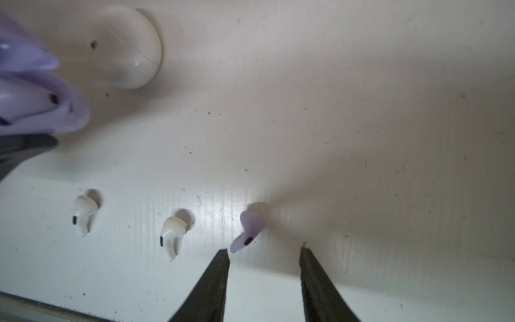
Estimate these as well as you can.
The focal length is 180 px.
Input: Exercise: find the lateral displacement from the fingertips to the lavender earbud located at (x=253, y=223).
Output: 0.7 cm left
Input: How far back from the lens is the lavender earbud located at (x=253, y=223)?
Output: about 12.7 cm
